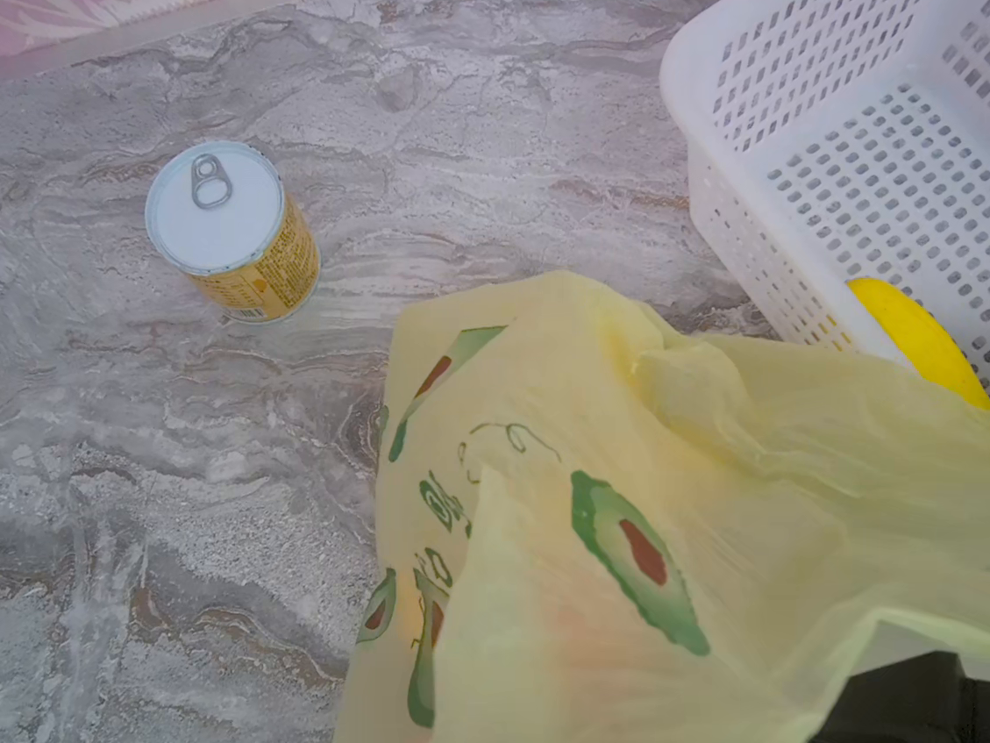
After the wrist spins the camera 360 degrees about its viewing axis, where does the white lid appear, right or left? left
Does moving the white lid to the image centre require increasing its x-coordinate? yes
